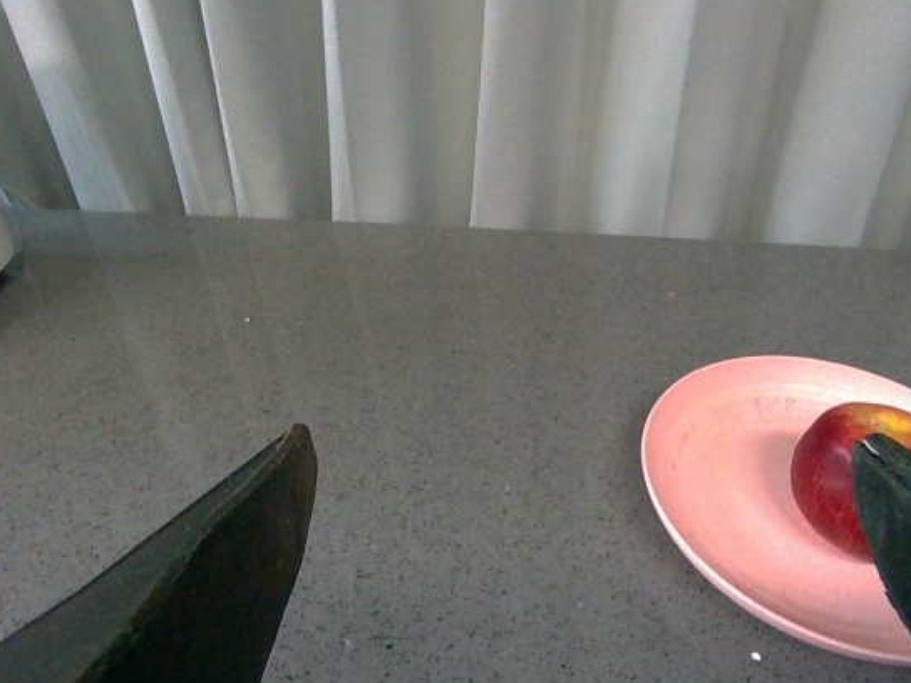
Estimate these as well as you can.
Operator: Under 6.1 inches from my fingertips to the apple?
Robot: No.
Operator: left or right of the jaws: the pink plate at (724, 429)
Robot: Right.
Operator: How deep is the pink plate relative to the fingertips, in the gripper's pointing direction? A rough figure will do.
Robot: Roughly 11 inches.
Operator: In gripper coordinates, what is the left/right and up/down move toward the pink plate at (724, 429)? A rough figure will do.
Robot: Right: 5 inches, down: 9 inches.
